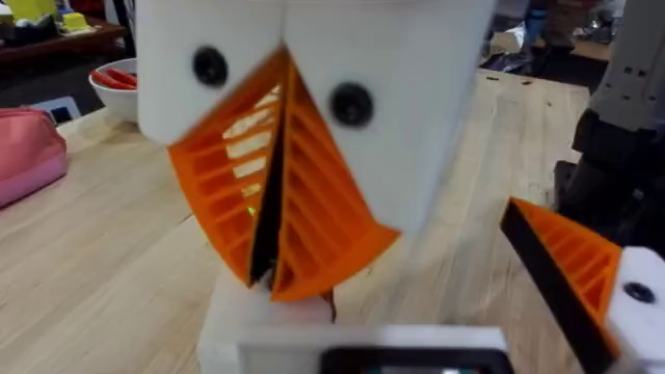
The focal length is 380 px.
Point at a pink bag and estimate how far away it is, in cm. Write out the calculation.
Location: (26, 151)
Edge pixels: (34, 108), (34, 191)
Apparent size = 191 − 108 = 83 px
Real size ≈ 10.2 cm
Distance = focal length × real size / apparent size = 380 × 10.2 / 83 = 46.7 cm
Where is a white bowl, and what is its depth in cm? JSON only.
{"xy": [115, 87], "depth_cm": 57.0}
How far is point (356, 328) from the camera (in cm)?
8.6
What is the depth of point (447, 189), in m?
0.491
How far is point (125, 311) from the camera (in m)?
0.324
